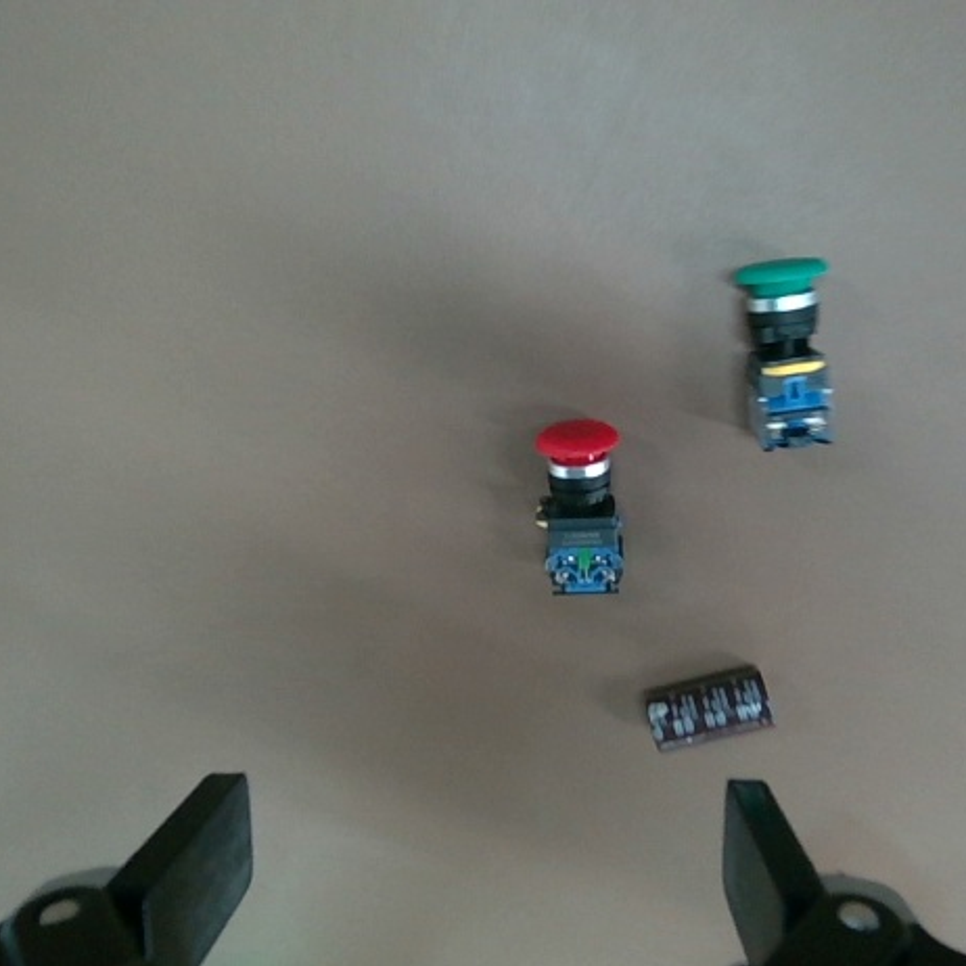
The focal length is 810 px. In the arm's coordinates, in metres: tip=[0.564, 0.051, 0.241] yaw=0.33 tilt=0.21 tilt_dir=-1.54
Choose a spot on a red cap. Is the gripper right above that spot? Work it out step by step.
Red cap: at (573, 444)
Spot straight below the gripper: (550, 484)
Offset right in the image: about 0.011 m
Offset up in the image: about 0.020 m
Image right, in the arm's axes = (cos(yaw), sin(yaw)) = (cos(0.33), sin(0.33)) = (0.946, 0.324)
Image up, in the arm's axes = (-sin(yaw), cos(yaw)) = (-0.324, 0.946)
Move = offset right * image right + offset up * image up = 0.011 * (0.946, 0.324) + 0.020 * (-0.324, 0.946) = (0.004, 0.022) m
Target = tip + move = (0.564, 0.051) + (0.004, 0.022) = (0.568, 0.073) m
Length of the move = sqrt(0.004^2 + 0.022^2) = 0.022 m
Lined up (within 0.02 m)? 0.022 >= 0.02, so no
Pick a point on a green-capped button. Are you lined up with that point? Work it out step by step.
Green-capped button: at (768, 281)
Spot straight below the gripper: (550, 484)
Offset right in the image: about 0.090 m
Offset up in the image: about 0.091 m
Image right, in the arm's axes = (cos(yaw), sin(yaw)) = (cos(0.33), sin(0.33)) = (0.946, 0.324)
Image up, in the arm's axes = (-sin(yaw), cos(yaw)) = (-0.324, 0.946)
Move = offset right * image right + offset up * image up = 0.090 * (0.946, 0.324) + 0.091 * (-0.324, 0.946) = (0.056, 0.115) m
Target = tip + move = (0.564, 0.051) + (0.056, 0.115) = (0.620, 0.166) m
Length of the move = sqrt(0.056^2 + 0.115^2) = 0.128 m
Lined up (within 0.02 m)? 0.128 >= 0.02, so no
